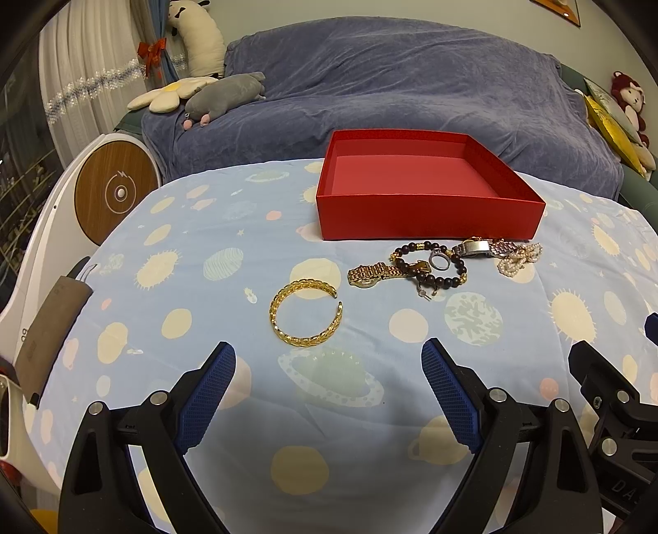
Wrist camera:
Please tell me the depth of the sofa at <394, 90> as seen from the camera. 0.879 m
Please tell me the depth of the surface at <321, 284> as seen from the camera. 0.217 m
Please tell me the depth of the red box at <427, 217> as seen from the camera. 0.224 m
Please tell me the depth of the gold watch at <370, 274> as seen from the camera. 0.213 m
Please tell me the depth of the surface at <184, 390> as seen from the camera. 0.073 m
